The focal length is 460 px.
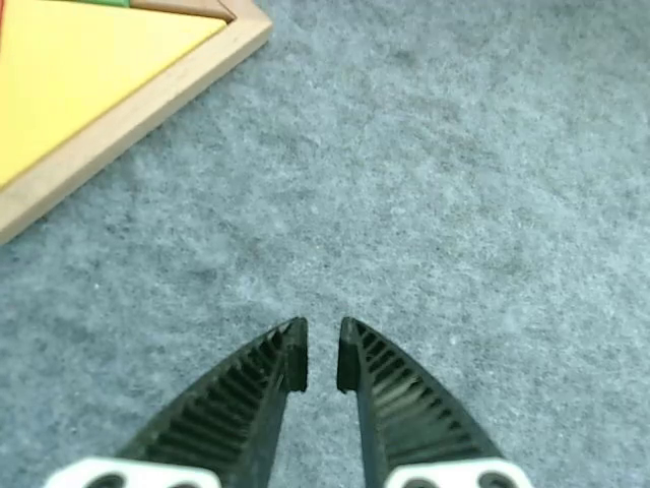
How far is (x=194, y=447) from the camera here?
0.264ft

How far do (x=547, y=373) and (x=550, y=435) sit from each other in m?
0.02

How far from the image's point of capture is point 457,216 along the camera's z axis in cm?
17.7

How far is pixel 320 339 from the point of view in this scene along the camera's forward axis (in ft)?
0.49

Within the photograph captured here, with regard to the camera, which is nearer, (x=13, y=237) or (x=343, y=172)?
(x=13, y=237)

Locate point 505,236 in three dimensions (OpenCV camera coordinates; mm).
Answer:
(66, -3, 179)

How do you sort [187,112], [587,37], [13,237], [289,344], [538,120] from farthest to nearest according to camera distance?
[587,37] → [538,120] → [187,112] → [13,237] → [289,344]

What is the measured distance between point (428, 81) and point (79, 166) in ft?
0.44

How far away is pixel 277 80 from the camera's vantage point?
173 millimetres

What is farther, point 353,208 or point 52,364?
point 353,208

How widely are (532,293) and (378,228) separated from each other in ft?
0.21

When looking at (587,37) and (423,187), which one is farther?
(587,37)

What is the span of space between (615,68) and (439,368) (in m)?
0.17

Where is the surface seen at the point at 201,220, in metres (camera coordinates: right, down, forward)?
(-0.045, -0.008, 0.151)

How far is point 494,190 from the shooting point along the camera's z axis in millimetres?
185

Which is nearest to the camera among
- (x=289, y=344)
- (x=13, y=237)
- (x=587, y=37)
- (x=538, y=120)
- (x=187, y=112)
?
(x=289, y=344)

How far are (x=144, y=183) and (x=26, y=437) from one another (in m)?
0.08

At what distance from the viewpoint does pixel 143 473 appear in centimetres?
7.0

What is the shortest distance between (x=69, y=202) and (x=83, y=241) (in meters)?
0.01

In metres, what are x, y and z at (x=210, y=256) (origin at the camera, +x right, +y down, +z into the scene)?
(-0.041, 0.004, 0.149)

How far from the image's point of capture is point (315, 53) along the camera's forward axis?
0.593ft

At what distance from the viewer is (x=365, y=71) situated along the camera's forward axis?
0.604 ft

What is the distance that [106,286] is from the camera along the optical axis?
0.456 ft
